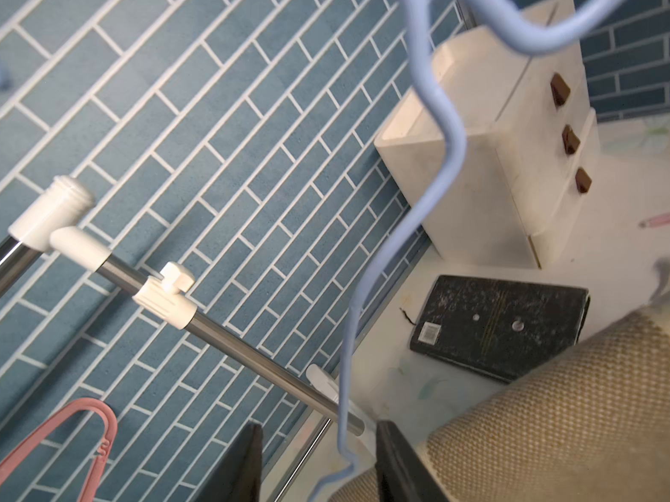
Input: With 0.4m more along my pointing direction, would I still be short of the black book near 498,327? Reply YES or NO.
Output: NO
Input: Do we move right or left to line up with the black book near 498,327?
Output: right
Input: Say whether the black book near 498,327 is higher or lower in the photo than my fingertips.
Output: higher
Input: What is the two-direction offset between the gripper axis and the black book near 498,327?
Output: right 0.270m / down 0.184m
